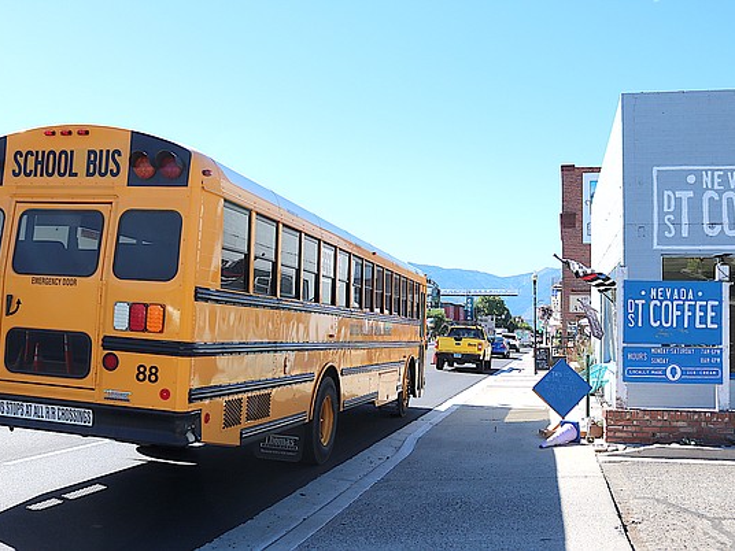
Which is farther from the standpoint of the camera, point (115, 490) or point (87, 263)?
point (115, 490)

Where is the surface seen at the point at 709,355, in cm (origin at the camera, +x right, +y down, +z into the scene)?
(427, 100, 1028)

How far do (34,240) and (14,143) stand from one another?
864mm

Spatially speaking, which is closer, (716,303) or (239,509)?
(239,509)

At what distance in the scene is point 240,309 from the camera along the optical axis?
22.9 ft

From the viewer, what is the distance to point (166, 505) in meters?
7.31

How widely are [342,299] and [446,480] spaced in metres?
2.78

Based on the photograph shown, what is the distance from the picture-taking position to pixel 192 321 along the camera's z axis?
6209 millimetres

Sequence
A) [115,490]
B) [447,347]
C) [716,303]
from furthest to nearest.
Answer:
[447,347], [716,303], [115,490]

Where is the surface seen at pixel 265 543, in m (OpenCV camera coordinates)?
(-0.75, 1.98, 6.11)

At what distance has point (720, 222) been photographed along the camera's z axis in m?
12.2

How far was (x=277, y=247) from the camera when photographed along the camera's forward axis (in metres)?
7.83

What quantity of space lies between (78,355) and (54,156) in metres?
1.66

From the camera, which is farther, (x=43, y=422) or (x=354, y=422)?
(x=354, y=422)

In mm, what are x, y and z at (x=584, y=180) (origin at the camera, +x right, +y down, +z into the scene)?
(9626, -4220, 36562)

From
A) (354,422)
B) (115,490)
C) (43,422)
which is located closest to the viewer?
(43,422)

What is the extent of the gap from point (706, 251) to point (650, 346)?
2552mm

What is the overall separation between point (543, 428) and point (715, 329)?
3.01 meters

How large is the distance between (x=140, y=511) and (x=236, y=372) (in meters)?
1.45

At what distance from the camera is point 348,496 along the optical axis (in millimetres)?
7818

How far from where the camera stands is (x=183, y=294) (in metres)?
6.20

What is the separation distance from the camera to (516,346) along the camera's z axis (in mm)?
70003

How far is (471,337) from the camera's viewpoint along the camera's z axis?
32.2 m
